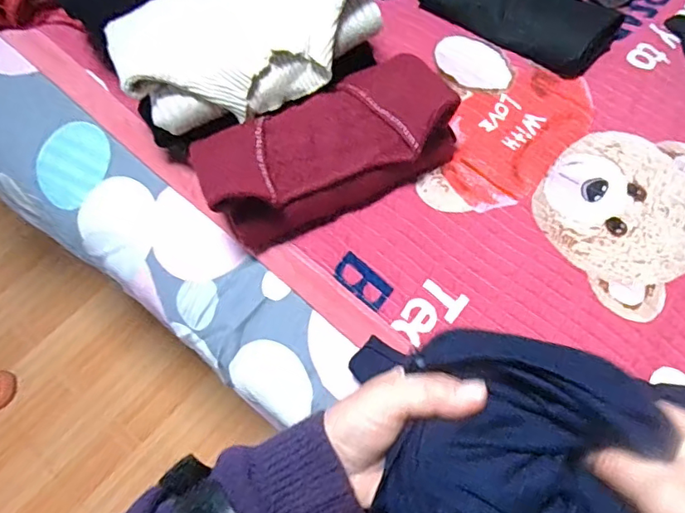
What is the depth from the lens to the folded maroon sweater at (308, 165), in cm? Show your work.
Edge pixels: (207, 205), (458, 97)
True size across the view: about 28.0 cm
Apparent size = sqrt((458 - 207)^2 + (205 - 97)^2) = 273 px
Focal length: about 530 px
Distance = focal length * true size / apparent size = 530 * 28.0 / 273 = 54.4 cm
